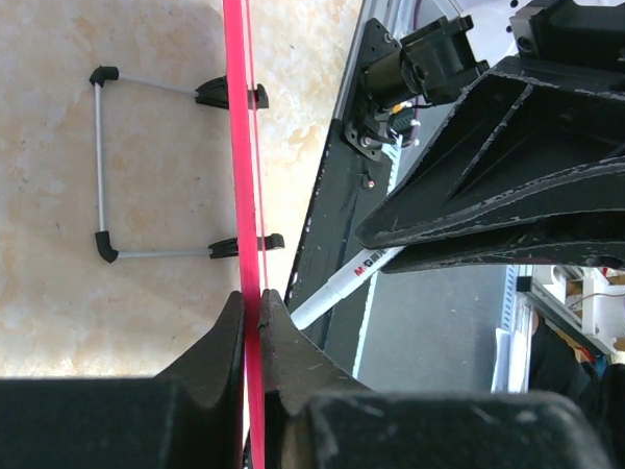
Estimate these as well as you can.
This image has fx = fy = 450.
[INFO] fingertip plane to the white marker at (372, 258) (centimetres): 3
[INFO] lateral correction for the white marker at (372, 258): right
